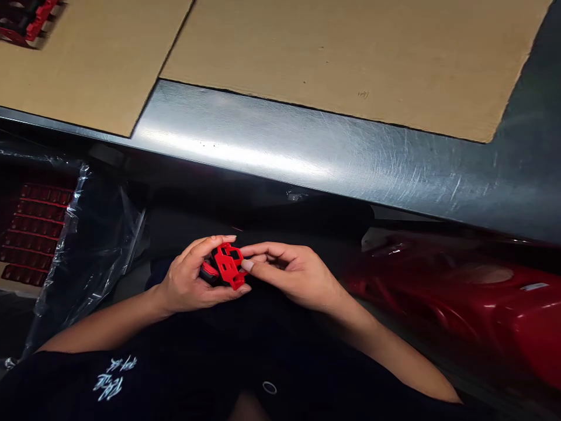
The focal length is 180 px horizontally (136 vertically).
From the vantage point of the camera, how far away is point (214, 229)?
678 millimetres

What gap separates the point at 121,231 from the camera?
38.8 centimetres

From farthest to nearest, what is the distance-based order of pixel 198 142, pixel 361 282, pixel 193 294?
pixel 361 282
pixel 198 142
pixel 193 294

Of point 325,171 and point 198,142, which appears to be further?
point 325,171

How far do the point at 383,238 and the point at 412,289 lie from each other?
362mm

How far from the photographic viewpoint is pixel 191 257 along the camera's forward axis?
18.5 centimetres

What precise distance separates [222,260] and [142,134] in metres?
0.231

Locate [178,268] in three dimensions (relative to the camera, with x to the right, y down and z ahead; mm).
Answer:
(-112, 90, 188)

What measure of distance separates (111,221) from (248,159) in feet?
1.287

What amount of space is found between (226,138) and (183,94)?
9.4cm

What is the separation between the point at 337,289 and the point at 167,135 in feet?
0.998

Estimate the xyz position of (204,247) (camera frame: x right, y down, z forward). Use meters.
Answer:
(-0.081, 0.054, 0.189)

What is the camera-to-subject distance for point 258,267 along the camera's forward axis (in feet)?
0.681

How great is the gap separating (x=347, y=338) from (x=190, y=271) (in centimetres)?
20.2

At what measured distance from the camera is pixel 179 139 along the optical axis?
0.669ft

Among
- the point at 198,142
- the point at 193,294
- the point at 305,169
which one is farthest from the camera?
the point at 305,169

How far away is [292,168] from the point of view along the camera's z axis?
249 millimetres

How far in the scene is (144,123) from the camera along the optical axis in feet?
0.622

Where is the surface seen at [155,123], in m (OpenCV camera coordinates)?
(-0.152, -0.150, 0.194)

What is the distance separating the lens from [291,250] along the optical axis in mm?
231

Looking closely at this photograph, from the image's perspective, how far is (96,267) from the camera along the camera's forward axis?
1.119 feet

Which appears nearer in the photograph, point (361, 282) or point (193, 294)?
point (193, 294)
